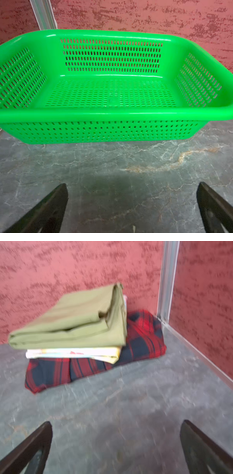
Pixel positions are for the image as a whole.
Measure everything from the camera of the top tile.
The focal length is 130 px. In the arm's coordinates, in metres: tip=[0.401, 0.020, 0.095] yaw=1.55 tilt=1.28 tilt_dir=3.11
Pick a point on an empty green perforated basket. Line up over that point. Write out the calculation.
Empty green perforated basket: at (108, 116)
Spot straight below the gripper: (126, 220)
Offset right in the picture ≈ -0.023 m
Offset up in the picture ≈ 0.061 m
Picture right, in the arm's axes = (cos(yaw), sin(yaw)) = (cos(1.55), sin(1.55)) = (0.021, 1.000)
Picture up, in the arm's axes = (-sin(yaw), cos(yaw)) = (-1.000, 0.021)
Move = offset right × picture right + offset up × picture up = -0.023 × (0.021, 1.000) + 0.061 × (-1.000, 0.021) = (-0.061, -0.022) m
Goal = tip + move = (0.401, 0.020) + (-0.061, -0.022) = (0.340, -0.002) m
Distance to move = √((-0.061)² + (-0.022)²) = 0.065 m
Lined up before moving (within 0.02 m)? 0.065 ≥ 0.02, so no
